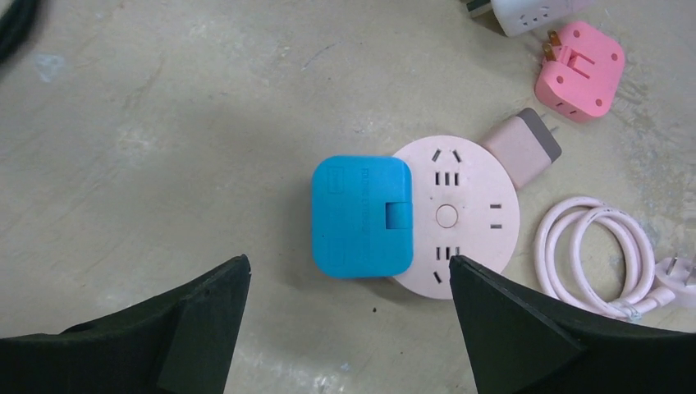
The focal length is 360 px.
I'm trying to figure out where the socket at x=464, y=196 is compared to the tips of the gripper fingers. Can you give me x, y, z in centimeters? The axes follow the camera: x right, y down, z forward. (7.0, -3.0, 7.1)
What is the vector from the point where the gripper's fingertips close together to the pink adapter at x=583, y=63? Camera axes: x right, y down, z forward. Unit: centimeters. (17.1, -12.8, 11.1)
